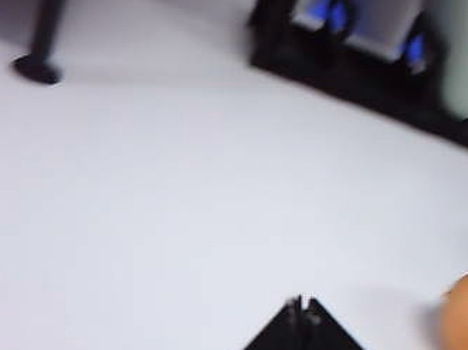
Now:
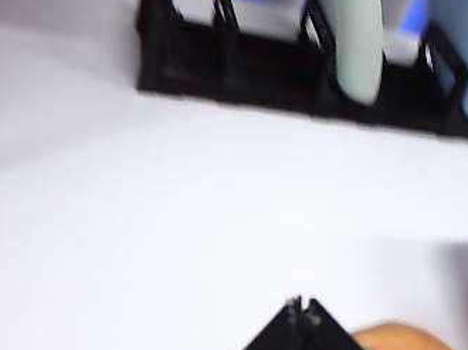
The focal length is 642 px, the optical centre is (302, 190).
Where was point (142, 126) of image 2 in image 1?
[252, 92]
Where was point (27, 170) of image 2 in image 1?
[145, 93]
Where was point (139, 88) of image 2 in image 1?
[251, 64]
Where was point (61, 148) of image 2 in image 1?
[177, 86]
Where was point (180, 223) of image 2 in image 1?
[285, 170]
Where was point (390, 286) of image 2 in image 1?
out of view
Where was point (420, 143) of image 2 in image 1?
out of view
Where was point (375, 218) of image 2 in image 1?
out of view
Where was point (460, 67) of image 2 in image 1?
out of view
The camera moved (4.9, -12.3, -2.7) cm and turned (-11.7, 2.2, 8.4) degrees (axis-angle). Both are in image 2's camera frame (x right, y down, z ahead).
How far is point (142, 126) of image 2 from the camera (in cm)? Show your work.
Same point in image 1: (252, 92)
Lens distortion: small
With the camera's turn undone = (252, 92) rotated by (11.7, -2.2, -8.4) degrees = (199, -38)
Shift in y = -38 - 126 = -164 px
Pixels from centre = -38 - 190 = -228 px
Depth = (focal length × move down - pixels from centre × move ahead) / shift = (642 × (-12.3) - (-228) × (-2.7)) / (-164) = (-7896.6 - 615.6) / (-164) = -8512.2 / (-164) = 51.9 cm
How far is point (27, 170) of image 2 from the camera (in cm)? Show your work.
Same point in image 1: (145, 93)
Lens distortion: small
With the camera's turn undone = (145, 93) rotated by (11.7, -2.2, -8.4) degrees = (87, -21)
Shift in y = -21 - 170 = -191 px
Pixels from centre = -21 - 190 = -211 px
Depth = (focal length × move down - pixels from centre × move ahead) / shift = (642 × (-12.3) - (-211) × (-2.7)) / (-191) = (-7896.6 - 569.7) / (-191) = -8466.3 / (-191) = 44.3 cm
